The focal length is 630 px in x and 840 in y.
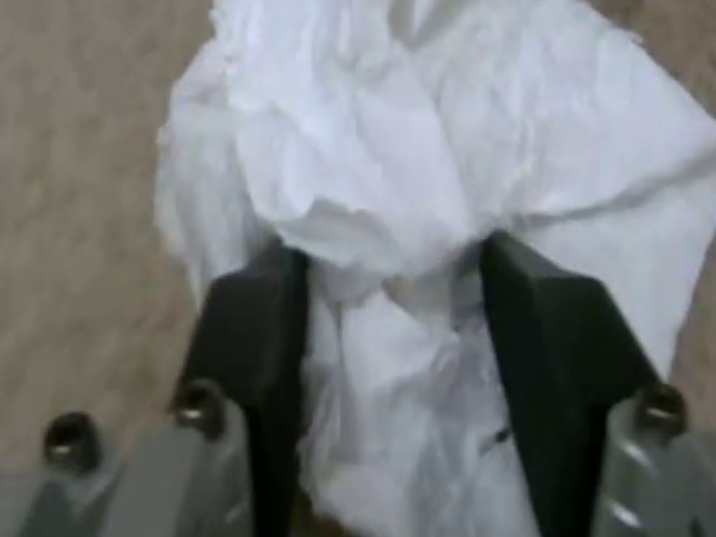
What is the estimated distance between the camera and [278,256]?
11.0 cm

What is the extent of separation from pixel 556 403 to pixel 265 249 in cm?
5.3

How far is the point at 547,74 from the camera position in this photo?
0.129m

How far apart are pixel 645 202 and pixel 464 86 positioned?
1.63 inches

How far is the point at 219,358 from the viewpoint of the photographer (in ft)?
0.302

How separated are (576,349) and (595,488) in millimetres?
15

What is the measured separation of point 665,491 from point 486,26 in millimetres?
80

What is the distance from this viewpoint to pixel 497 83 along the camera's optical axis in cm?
12.7

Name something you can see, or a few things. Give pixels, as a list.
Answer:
- bunched tissue (419, 124)

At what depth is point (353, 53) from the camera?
11.5cm

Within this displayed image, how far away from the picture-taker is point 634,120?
0.127 metres

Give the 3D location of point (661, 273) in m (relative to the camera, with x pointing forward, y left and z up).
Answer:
(0.126, -0.061, -0.001)

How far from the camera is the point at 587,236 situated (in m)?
0.126

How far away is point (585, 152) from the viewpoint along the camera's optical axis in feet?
0.415

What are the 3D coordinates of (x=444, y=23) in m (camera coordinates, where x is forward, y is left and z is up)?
(0.127, -0.017, 0.037)
